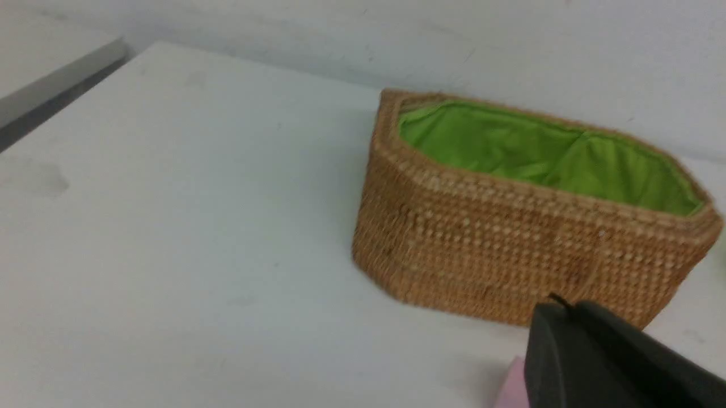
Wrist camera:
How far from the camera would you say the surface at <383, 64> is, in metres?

0.764

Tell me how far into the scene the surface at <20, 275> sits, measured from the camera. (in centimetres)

35.2

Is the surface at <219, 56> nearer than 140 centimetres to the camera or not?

Yep

